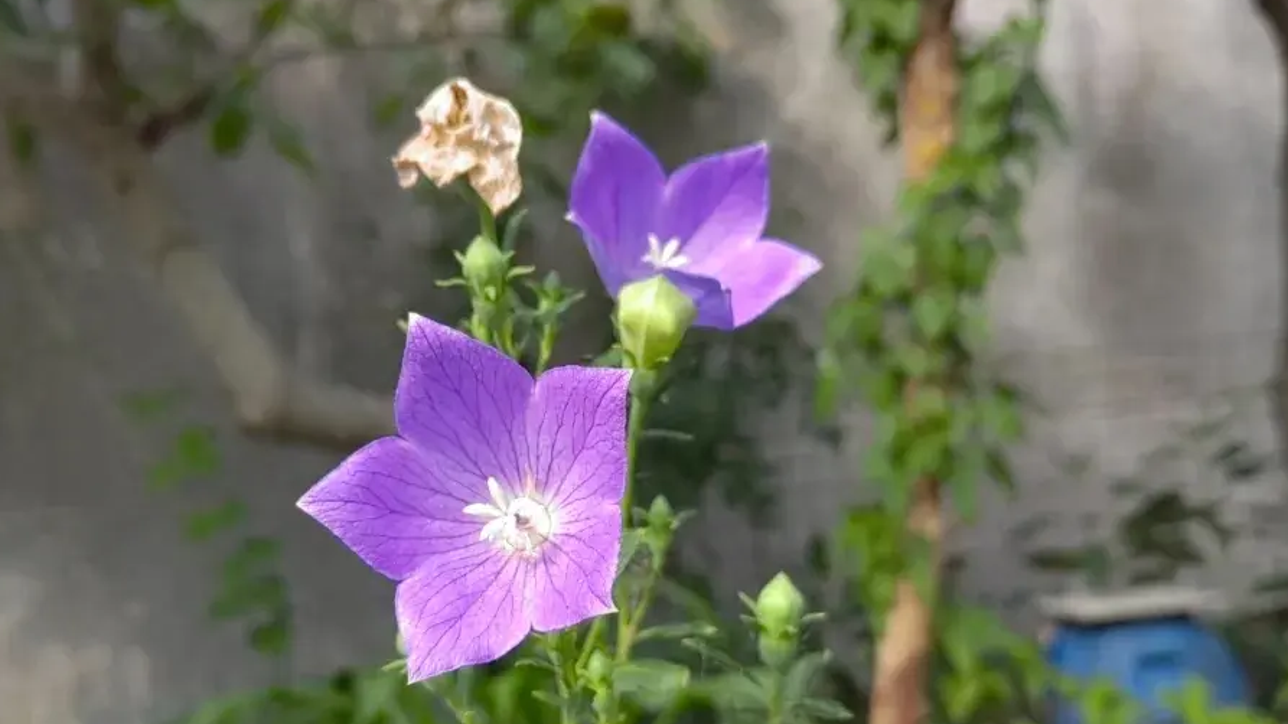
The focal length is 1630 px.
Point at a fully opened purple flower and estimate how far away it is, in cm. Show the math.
Location: (485, 499)
Endpoints: (437, 674), (519, 365)
Apparent size = √((519 − 437)² + (674 − 365)²) = 320 px
True size ≈ 5.5 cm
Distance = focal length × true size ÷ apparent size = 1630 × 5.5 ÷ 320 = 28.0 cm
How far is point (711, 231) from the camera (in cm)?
35.3
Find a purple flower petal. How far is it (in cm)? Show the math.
Location: (394, 506)
Endpoints: (305, 495), (481, 524)
Apparent size = √((481 − 305)² + (524 − 495)²) = 178 px
True size ≈ 3.1 cm
Distance = focal length × true size ÷ apparent size = 1630 × 3.1 ÷ 178 = 28.4 cm
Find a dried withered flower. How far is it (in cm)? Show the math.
Location: (466, 144)
Endpoints: (416, 116), (519, 176)
Apparent size = √((519 − 416)² + (176 − 116)²) = 119 px
True size ≈ 2.2 cm
Distance = focal length × true size ÷ apparent size = 1630 × 2.2 ÷ 119 = 30.1 cm
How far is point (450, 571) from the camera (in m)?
0.282
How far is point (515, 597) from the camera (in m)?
0.277
